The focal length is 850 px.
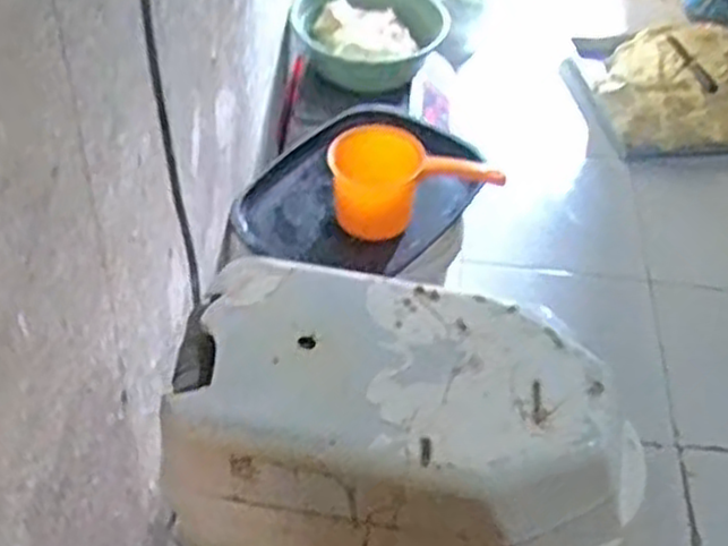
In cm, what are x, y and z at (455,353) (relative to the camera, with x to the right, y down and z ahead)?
(6.5, 5.8, 60.8)

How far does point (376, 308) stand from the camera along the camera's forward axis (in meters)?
0.636

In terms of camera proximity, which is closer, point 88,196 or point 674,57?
point 88,196

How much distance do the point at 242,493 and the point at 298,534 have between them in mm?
54

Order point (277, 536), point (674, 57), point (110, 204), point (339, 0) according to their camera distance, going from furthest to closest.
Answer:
point (674, 57) > point (339, 0) > point (110, 204) > point (277, 536)

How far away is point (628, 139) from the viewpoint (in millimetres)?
2148

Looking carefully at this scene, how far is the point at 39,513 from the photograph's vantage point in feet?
2.271

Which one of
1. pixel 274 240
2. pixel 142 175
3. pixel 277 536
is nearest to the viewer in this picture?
pixel 277 536

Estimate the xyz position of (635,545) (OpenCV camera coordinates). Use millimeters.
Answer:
(417, 418, 1301)

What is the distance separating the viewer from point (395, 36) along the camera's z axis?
1.770 meters

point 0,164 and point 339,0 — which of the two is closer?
point 0,164

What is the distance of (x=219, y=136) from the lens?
1208 mm

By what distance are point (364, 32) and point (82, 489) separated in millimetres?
1239

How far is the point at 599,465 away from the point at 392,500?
0.463ft

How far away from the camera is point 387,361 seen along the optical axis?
596 millimetres

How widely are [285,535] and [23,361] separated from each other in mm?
234

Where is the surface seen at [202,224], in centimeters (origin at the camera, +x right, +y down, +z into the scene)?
(-20.9, -6.2, 111.2)

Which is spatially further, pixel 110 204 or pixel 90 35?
pixel 110 204

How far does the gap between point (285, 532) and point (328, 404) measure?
11.0cm

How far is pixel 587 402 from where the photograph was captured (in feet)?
1.914

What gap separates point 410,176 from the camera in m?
1.273

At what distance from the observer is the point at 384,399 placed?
57.1 cm

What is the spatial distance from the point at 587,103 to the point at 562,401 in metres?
1.793
